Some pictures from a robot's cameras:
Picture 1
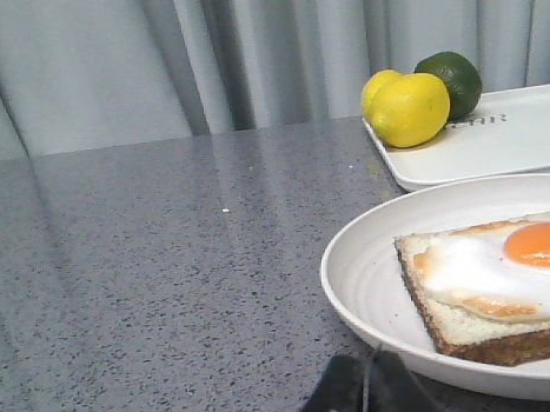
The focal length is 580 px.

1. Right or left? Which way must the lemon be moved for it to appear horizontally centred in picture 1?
left
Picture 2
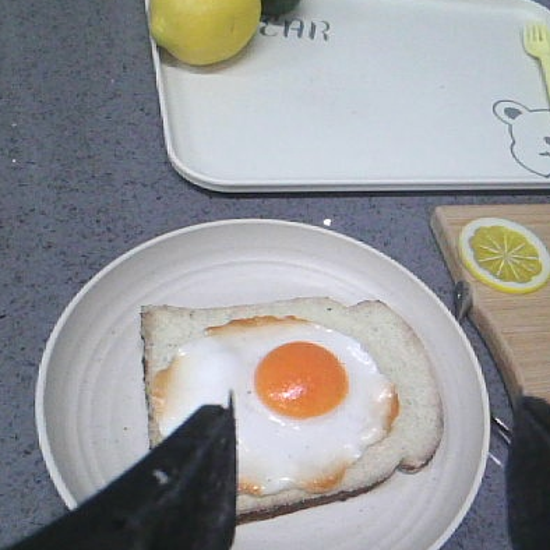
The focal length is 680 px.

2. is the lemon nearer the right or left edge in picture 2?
right
